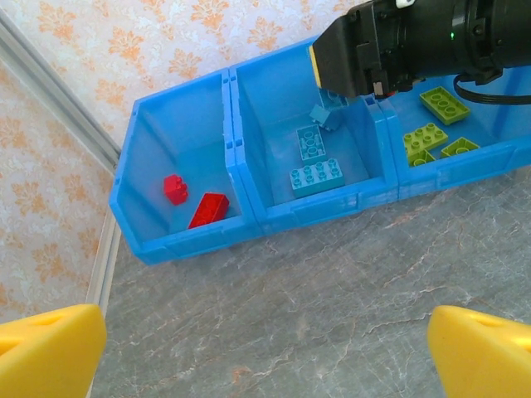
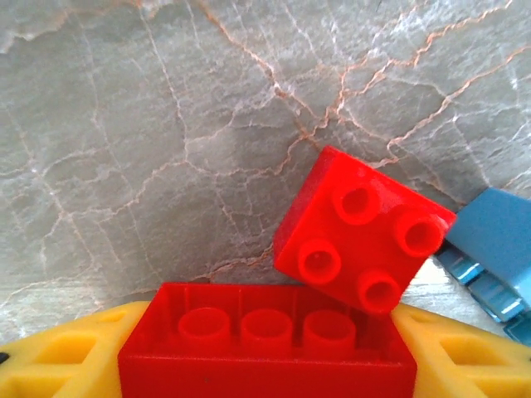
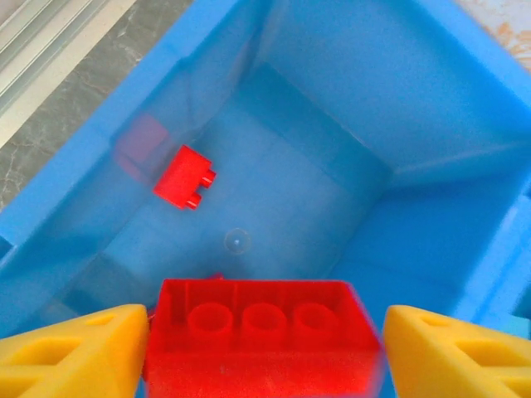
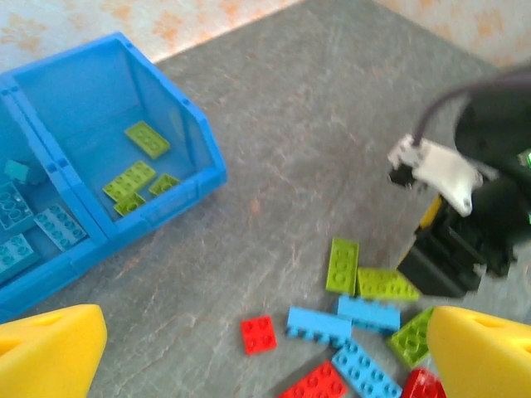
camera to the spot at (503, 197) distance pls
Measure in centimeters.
24.0 cm

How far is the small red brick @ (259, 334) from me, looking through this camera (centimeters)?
32.8 cm

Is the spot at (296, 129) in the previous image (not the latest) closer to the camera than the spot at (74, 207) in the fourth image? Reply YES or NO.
YES

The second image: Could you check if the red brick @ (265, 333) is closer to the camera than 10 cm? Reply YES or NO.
YES

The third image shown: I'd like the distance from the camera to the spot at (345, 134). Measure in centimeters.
23.2 cm

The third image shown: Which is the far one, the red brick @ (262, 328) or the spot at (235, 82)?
The spot at (235, 82)

